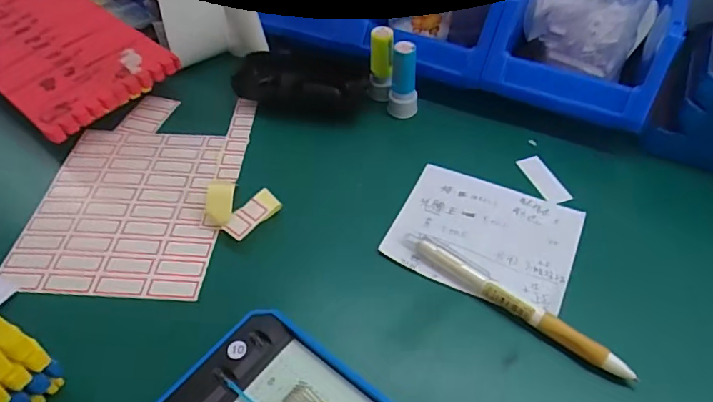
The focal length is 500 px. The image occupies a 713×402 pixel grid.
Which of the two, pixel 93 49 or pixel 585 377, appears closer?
pixel 585 377

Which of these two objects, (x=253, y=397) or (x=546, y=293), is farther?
(x=546, y=293)

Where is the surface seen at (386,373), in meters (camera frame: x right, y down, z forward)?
(0.016, 0.093, 0.271)

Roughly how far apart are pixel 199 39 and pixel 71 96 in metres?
0.121

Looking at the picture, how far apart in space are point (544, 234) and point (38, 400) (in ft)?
1.024

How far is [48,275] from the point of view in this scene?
1.060 feet

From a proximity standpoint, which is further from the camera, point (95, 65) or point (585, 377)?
point (95, 65)

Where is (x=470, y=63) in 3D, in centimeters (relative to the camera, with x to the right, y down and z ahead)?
(9.2, -11.0, 40.4)

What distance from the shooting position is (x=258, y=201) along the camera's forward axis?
34.2 centimetres

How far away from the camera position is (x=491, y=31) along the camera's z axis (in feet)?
1.288

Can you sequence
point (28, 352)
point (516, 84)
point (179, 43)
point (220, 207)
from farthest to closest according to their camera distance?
point (179, 43) > point (516, 84) > point (220, 207) > point (28, 352)

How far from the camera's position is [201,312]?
30.6cm

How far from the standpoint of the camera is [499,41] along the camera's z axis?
0.391 m

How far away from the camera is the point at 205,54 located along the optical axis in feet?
1.522

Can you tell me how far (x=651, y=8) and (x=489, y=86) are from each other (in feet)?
0.528

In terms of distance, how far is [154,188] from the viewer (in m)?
0.370

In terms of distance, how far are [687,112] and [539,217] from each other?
132mm

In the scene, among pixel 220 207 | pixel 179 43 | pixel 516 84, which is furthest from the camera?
pixel 179 43

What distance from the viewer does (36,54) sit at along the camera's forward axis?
16.41 inches

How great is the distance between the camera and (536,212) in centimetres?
34.8

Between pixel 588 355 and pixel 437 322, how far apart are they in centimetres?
8.2

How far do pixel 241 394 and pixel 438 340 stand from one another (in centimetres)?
11.2

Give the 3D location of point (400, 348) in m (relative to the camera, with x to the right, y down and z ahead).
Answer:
(0.025, 0.083, 0.283)
